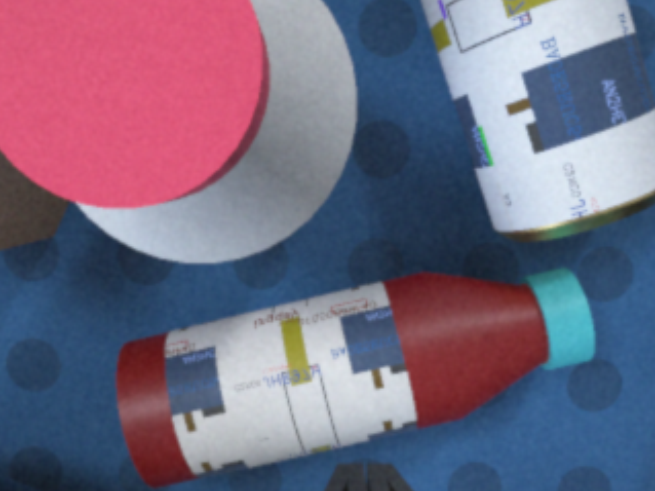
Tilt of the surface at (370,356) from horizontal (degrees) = 19
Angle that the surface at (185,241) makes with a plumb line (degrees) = 23
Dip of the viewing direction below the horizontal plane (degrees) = 84
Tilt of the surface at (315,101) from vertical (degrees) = 23
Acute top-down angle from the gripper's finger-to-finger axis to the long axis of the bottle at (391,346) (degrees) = 14
